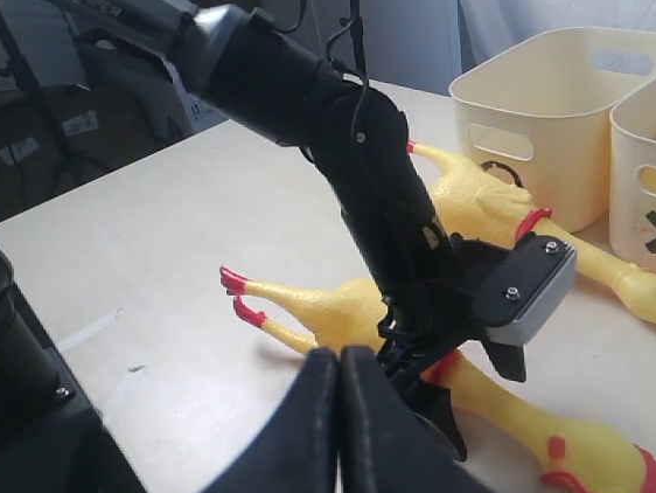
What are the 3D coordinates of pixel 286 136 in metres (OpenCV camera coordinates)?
(-0.022, -0.060, 0.310)

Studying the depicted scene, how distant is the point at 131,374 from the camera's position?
1.871ft

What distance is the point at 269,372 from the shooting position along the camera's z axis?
535mm

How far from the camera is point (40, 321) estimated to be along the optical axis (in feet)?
2.201

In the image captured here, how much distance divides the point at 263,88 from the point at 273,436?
23.8 centimetres

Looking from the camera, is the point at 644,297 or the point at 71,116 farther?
the point at 71,116

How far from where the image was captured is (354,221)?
13.26 inches

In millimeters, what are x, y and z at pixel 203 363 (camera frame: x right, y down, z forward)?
(-120, 113, 561)

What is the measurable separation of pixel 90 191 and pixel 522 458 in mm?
780

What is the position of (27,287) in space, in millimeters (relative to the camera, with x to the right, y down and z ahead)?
(-378, 52, 738)

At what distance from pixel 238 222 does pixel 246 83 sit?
48.5cm

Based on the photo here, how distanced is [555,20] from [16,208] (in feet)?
5.151

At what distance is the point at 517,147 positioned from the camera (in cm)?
57.2

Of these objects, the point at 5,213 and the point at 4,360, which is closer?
the point at 4,360

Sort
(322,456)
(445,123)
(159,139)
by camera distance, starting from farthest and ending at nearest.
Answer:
(159,139) → (445,123) → (322,456)

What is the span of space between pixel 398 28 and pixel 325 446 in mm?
1588

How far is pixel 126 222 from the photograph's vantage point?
0.829 m

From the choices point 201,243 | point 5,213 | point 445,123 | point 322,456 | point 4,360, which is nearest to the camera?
point 322,456

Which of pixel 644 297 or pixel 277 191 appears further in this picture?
pixel 277 191

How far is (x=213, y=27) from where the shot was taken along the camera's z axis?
0.937ft

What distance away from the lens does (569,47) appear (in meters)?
0.717

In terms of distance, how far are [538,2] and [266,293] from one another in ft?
2.532

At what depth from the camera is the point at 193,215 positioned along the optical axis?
80.6 cm
